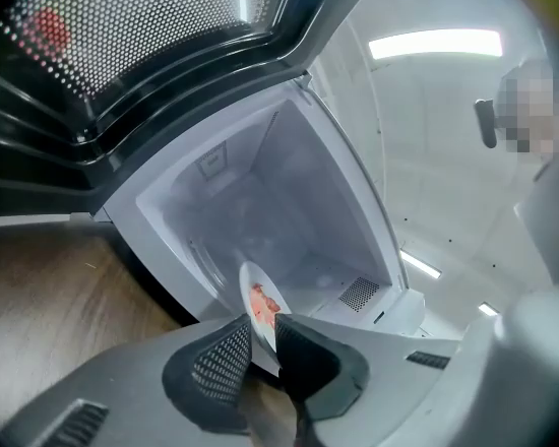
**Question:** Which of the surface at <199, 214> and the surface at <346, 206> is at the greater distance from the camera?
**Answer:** surface at <199, 214>

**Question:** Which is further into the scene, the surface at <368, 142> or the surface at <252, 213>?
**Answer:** surface at <368, 142>

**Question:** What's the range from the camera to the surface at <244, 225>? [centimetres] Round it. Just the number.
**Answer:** 38

